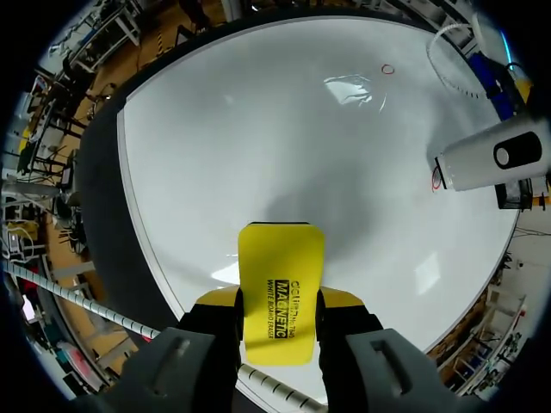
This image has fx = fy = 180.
Q: What depth does the camera see the yellow eraser at pixel (281, 274) at?
A: Roughly 9.3 cm.
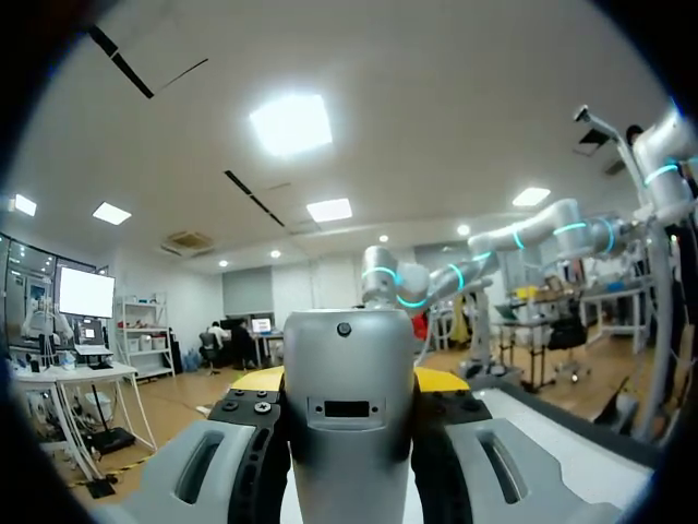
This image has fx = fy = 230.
Q: What depth does the camera see pixel (335, 227) at?
A: Roughly 406.9 cm.
